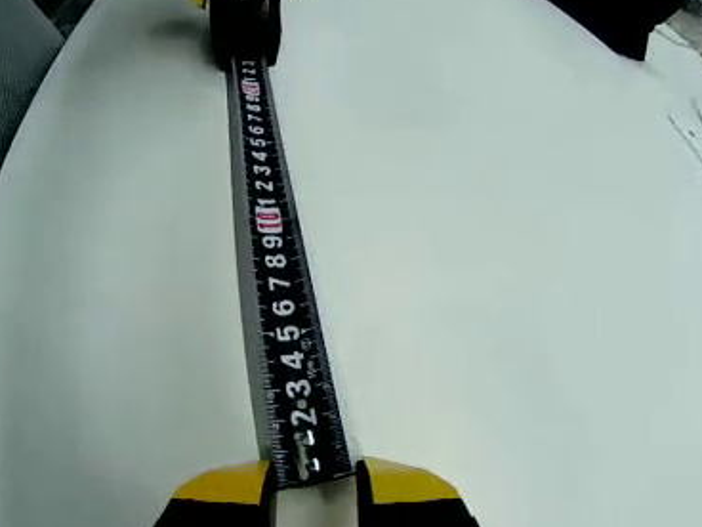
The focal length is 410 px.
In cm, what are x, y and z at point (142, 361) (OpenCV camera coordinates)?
(-7.9, 3.8, 13.6)

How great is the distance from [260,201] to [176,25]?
0.733 ft

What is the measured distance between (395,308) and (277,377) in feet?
0.187

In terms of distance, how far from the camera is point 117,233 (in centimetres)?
16.3

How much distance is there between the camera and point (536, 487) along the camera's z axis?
132mm

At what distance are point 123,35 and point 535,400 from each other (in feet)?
1.243

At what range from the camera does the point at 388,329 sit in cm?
15.9

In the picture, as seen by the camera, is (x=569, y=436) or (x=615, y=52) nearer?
(x=569, y=436)

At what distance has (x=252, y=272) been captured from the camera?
153mm

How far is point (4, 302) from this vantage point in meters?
0.136

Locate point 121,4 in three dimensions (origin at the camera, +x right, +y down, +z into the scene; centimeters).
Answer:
(-22.1, -26.5, 29.9)

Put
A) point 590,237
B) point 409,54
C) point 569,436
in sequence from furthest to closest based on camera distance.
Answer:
point 409,54 → point 590,237 → point 569,436

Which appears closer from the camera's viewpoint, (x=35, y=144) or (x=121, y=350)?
(x=121, y=350)

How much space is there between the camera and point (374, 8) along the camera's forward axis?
315mm

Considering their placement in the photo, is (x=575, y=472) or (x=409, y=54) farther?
(x=409, y=54)

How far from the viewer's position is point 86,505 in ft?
0.340

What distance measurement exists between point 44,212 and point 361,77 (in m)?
0.208

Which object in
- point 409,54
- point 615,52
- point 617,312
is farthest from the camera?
point 615,52

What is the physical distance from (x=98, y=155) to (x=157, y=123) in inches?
1.55

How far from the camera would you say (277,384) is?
0.130m

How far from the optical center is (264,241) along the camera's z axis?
160mm

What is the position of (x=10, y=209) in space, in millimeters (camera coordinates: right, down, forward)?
(-183, -31, 162)

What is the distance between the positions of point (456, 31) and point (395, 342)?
29.5 cm
